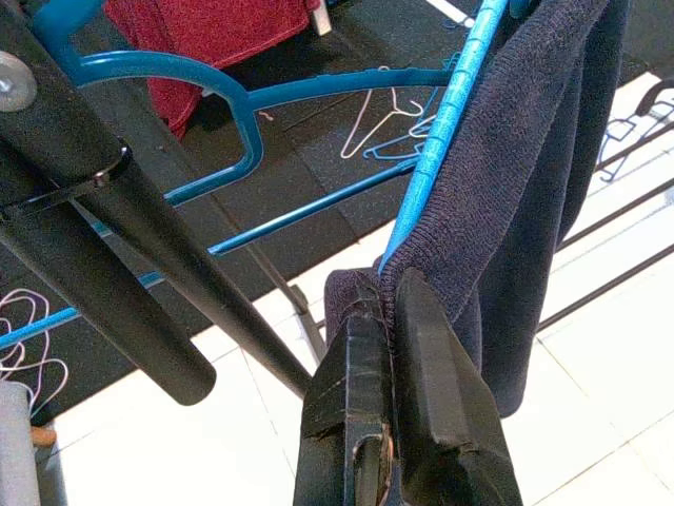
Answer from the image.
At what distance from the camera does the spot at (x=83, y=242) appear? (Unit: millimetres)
Looks like 102 millimetres.
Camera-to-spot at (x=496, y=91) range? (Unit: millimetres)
112 millimetres from the camera.
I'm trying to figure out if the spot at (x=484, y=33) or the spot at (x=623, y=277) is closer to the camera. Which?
The spot at (x=484, y=33) is the nearer one.
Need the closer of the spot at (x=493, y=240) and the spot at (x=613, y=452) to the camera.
I'd say the spot at (x=493, y=240).
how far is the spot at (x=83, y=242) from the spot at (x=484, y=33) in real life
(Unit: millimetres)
They're about 116 millimetres apart.
